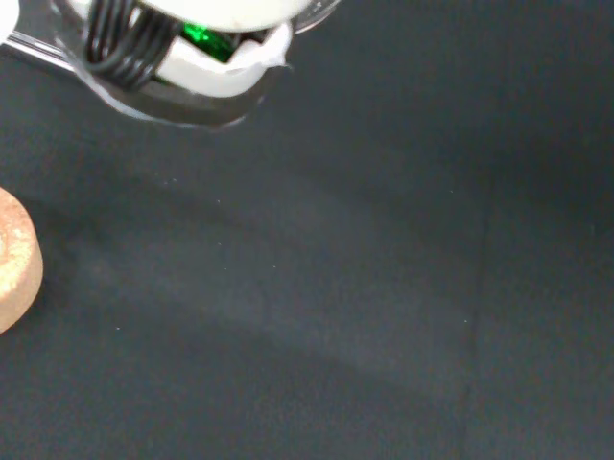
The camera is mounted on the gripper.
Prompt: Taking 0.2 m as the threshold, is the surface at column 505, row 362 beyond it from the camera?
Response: yes

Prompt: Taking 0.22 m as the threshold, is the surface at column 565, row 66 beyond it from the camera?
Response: yes

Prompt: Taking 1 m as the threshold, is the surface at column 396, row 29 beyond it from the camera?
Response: no

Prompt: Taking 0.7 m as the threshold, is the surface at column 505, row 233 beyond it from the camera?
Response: no

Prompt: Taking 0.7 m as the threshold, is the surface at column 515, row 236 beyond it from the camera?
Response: no

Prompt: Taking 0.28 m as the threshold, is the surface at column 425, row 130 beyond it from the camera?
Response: yes

